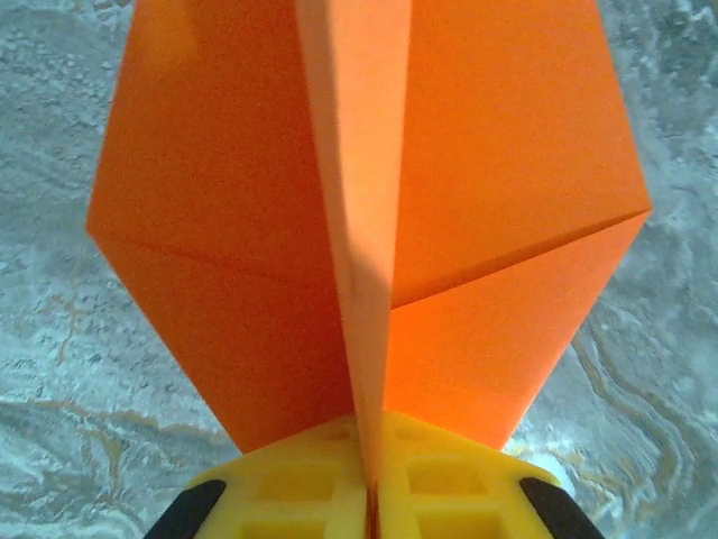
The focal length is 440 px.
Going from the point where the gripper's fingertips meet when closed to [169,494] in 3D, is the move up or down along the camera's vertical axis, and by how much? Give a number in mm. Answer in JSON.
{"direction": "down", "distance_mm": 34}

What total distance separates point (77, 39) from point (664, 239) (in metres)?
0.17

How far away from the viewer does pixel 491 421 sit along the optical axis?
93 millimetres

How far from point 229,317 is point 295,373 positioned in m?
0.02

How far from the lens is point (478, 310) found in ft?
0.28

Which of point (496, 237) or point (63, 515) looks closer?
point (496, 237)

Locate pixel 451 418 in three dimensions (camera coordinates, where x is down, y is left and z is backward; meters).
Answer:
(0.031, -0.018, -0.091)

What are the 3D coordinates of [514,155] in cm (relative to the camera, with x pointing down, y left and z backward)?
(-2.0, -2.7, -7.8)

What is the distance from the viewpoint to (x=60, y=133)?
11.3 centimetres

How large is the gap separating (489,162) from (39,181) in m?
0.12

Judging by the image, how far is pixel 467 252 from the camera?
3.18 inches

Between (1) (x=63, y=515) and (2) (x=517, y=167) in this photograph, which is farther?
(1) (x=63, y=515)

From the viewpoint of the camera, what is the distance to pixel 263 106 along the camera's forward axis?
68 millimetres

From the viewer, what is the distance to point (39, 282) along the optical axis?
4.74 inches

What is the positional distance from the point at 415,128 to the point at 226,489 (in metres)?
0.06

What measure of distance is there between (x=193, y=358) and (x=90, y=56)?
8.5 cm

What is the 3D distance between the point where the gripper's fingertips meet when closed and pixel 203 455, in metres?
0.07

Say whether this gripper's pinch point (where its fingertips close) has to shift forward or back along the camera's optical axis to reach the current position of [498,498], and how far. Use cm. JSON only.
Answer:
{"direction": "back", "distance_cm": 3.5}

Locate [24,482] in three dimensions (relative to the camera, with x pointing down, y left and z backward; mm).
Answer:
(64, 103, -131)

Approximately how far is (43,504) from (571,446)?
165 mm

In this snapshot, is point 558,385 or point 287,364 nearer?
point 287,364

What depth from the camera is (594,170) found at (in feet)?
0.26

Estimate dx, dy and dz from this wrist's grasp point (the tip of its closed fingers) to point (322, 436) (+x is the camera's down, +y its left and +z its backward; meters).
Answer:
(-0.006, 0.009, 0.016)

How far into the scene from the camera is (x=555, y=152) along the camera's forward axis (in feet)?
0.26

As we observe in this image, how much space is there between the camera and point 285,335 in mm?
80
